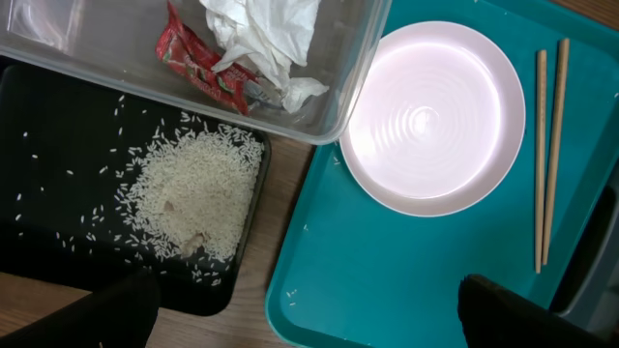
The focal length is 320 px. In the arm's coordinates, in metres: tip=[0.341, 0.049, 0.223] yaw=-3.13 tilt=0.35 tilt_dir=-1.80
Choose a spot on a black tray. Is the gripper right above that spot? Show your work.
Black tray: at (59, 107)
Going straight down, the gripper lands at: (291, 182)
Offset right in the image ~ -0.220 m
Offset up in the image ~ 0.073 m
Image right, in the arm's axes = (cos(yaw), sin(yaw)) = (cos(-3.13), sin(-3.13)) = (-1.000, -0.012)
Image up, in the arm's axes = (-sin(yaw), cos(yaw)) = (0.012, -1.000)
Move = offset right * image right + offset up * image up = -0.220 * (-1.000, -0.012) + 0.073 * (0.012, -1.000) = (0.221, -0.070) m
New position = tip + move = (0.341, 0.049) + (0.221, -0.070) = (0.562, -0.021) m
Distance to move = sqrt(0.221**2 + (-0.070)**2) = 0.232 m
Lined up (within 0.02 m)? 0.232 >= 0.02, so no
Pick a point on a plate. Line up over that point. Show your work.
Plate: at (430, 140)
Going straight down, the gripper lands at: (291, 182)
Offset right in the image ~ 0.144 m
Offset up in the image ~ 0.044 m
Image right, in the arm's axes = (cos(yaw), sin(yaw)) = (cos(-3.13), sin(-3.13)) = (-1.000, -0.012)
Image up, in the arm's axes = (-sin(yaw), cos(yaw)) = (0.012, -1.000)
Move = offset right * image right + offset up * image up = 0.144 * (-1.000, -0.012) + 0.044 * (0.012, -1.000) = (-0.143, -0.046) m
New position = tip + move = (0.341, 0.049) + (-0.143, -0.046) = (0.198, 0.003) m
Distance to move = sqrt((-0.143)**2 + (-0.046)**2) = 0.150 m
Lined up before the move (within 0.02 m)? 0.150 >= 0.02, so no
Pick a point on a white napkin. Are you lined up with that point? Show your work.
White napkin: at (263, 28)
Going straight down, the gripper lands at: (291, 182)
Offset right in the image ~ -0.023 m
Offset up in the image ~ 0.134 m
Image right, in the arm's axes = (cos(yaw), sin(yaw)) = (cos(-3.13), sin(-3.13)) = (-1.000, -0.012)
Image up, in the arm's axes = (-sin(yaw), cos(yaw)) = (0.012, -1.000)
Move = offset right * image right + offset up * image up = -0.023 * (-1.000, -0.012) + 0.134 * (0.012, -1.000) = (0.025, -0.134) m
New position = tip + move = (0.341, 0.049) + (0.025, -0.134) = (0.366, -0.085) m
Distance to move = sqrt(0.025**2 + (-0.134)**2) = 0.136 m
Lined up (within 0.02 m)? 0.136 >= 0.02, so no
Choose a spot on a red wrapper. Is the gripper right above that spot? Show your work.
Red wrapper: at (184, 52)
Going straight down, the gripper lands at: (291, 182)
Offset right in the image ~ -0.088 m
Offset up in the image ~ 0.113 m
Image right, in the arm's axes = (cos(yaw), sin(yaw)) = (cos(-3.13), sin(-3.13)) = (-1.000, -0.012)
Image up, in the arm's axes = (-sin(yaw), cos(yaw)) = (0.012, -1.000)
Move = offset right * image right + offset up * image up = -0.088 * (-1.000, -0.012) + 0.113 * (0.012, -1.000) = (0.089, -0.112) m
New position = tip + move = (0.341, 0.049) + (0.089, -0.112) = (0.430, -0.063) m
Distance to move = sqrt(0.089**2 + (-0.112)**2) = 0.143 m
Lined up (within 0.02 m)? 0.143 >= 0.02, so no
